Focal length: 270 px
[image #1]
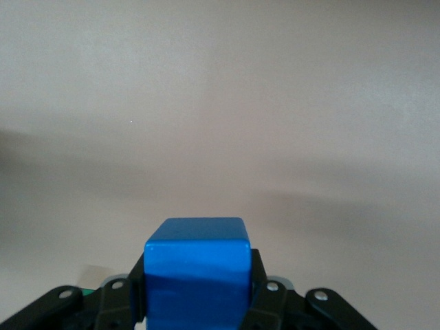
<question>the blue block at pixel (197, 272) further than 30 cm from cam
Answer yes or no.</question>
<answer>No</answer>
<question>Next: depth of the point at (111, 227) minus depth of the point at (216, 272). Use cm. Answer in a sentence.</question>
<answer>Depth-wise, the point at (111, 227) exceeds the point at (216, 272) by 34.1 cm.</answer>
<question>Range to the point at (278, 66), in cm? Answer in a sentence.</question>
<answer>Measured from the camera, the point at (278, 66) is 38.4 cm away.</answer>
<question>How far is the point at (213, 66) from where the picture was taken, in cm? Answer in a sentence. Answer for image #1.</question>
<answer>The point at (213, 66) appears at a camera distance of 39.0 cm.</answer>
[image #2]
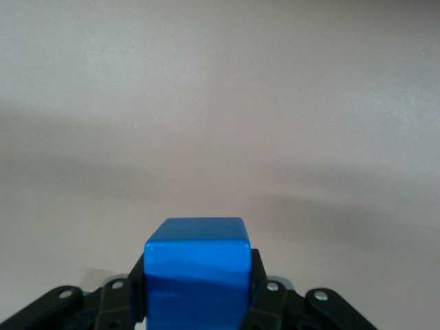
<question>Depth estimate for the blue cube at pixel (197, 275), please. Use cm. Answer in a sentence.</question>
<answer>The camera is separated from the blue cube at pixel (197, 275) by 12.0 cm.</answer>
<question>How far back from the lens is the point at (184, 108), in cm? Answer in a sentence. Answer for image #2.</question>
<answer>From the look of it, the point at (184, 108) is 41.3 cm from the camera.</answer>
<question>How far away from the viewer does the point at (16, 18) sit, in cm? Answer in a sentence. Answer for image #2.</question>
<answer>The range from the camera to the point at (16, 18) is 40.4 cm.</answer>
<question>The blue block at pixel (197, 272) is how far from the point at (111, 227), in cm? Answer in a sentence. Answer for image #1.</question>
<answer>As the crow flies, the point at (111, 227) to the blue block at pixel (197, 272) is 39.1 cm.</answer>
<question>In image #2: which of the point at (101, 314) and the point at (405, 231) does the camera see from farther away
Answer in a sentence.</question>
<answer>Of the point at (101, 314) and the point at (405, 231), the more remote from the camera is the point at (405, 231).</answer>
